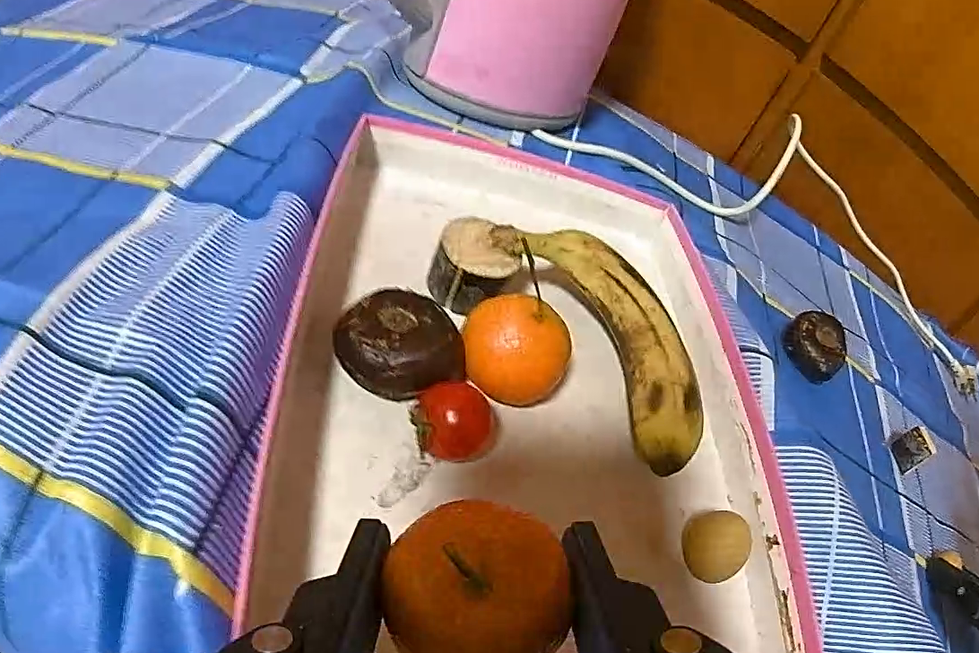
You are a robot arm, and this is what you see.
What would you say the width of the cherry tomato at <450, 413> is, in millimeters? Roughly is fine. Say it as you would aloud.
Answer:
twenty-six millimetres
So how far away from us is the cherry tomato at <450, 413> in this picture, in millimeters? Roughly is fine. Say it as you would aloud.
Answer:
one hundred sixty-nine millimetres
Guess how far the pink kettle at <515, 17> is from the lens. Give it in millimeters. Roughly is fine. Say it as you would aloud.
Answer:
two hundred eighty-seven millimetres
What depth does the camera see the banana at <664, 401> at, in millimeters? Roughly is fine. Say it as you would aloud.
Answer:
one hundred ninety-eight millimetres
